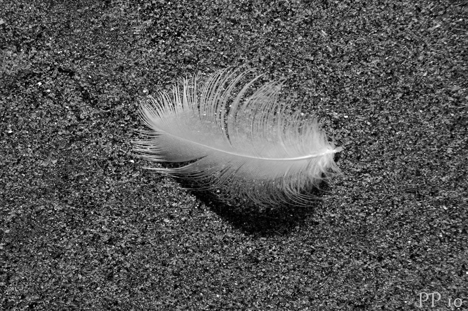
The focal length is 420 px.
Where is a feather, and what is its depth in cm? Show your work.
Position in the image: (236, 139)
Opposite edges: (140, 111), (338, 171)
Size in pixels = √((338 − 140)² + (171 − 111)²) = 207 px
Actual size ≈ 5.8 cm
Depth = focal length × actual size ÷ size in pixels = 420 × 5.8 ÷ 207 = 11.8 cm
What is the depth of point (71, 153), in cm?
12.2
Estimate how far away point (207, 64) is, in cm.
12.1
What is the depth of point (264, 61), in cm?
12.1
